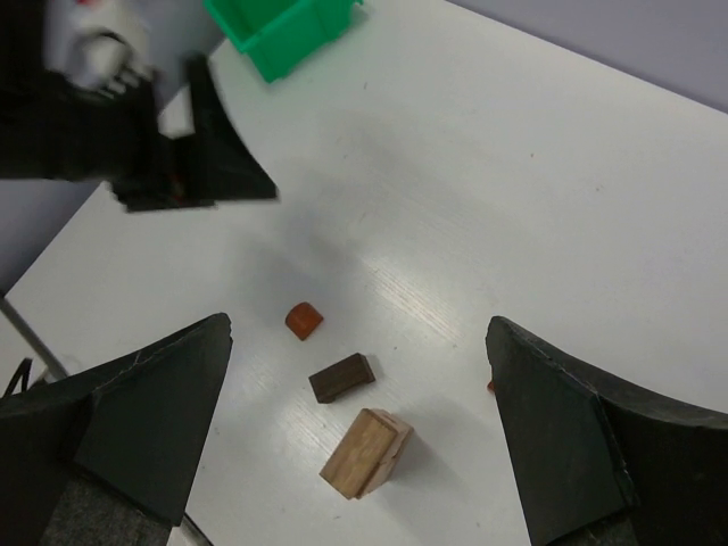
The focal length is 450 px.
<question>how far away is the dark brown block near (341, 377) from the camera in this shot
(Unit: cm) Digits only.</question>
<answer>45.8</answer>
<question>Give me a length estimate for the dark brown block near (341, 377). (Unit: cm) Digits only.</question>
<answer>6.3</answer>
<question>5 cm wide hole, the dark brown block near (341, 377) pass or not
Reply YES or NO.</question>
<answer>YES</answer>
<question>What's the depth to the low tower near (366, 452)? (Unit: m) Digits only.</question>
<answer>0.330</answer>
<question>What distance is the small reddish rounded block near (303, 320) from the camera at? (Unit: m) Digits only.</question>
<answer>0.505</answer>
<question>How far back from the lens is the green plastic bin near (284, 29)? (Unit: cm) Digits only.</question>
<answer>56.6</answer>
